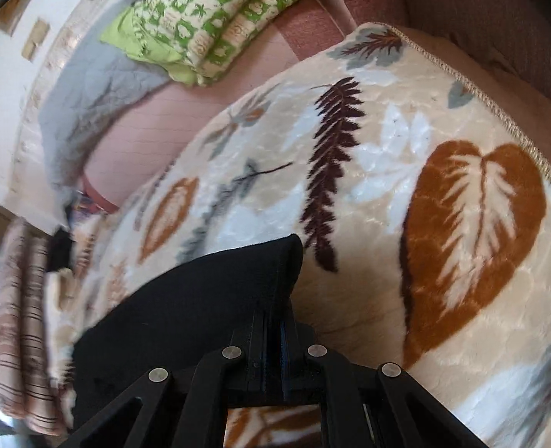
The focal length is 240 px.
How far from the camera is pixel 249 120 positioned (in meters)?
0.327

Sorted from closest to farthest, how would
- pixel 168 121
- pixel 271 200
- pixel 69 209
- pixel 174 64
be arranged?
pixel 271 200, pixel 174 64, pixel 168 121, pixel 69 209

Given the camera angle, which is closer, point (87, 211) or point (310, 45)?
point (310, 45)

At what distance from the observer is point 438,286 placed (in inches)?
4.49

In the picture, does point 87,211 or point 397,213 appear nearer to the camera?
point 397,213

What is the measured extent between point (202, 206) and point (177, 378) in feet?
0.812

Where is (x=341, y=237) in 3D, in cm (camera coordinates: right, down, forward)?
(4.8, 0.9, 16.7)

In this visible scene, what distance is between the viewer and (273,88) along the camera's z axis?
0.341 metres

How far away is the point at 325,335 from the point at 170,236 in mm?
248

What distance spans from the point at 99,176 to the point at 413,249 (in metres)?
0.717

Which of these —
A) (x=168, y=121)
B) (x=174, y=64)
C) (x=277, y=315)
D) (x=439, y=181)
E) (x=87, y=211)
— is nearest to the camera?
(x=277, y=315)

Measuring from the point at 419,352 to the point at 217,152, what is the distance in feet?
1.105

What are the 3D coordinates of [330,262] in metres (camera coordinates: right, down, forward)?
(0.039, 0.027, 0.163)

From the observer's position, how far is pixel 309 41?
332mm

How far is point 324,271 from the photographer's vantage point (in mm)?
162

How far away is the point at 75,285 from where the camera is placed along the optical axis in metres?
0.477

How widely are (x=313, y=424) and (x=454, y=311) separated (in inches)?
4.35

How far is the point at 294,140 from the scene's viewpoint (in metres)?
0.245

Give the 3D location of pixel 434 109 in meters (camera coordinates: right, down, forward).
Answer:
(0.147, -0.109, 0.165)

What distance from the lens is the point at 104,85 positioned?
13.52 inches

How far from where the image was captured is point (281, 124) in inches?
10.56

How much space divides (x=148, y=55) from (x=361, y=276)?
44.6 cm

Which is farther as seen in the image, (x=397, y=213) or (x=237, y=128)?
(x=237, y=128)
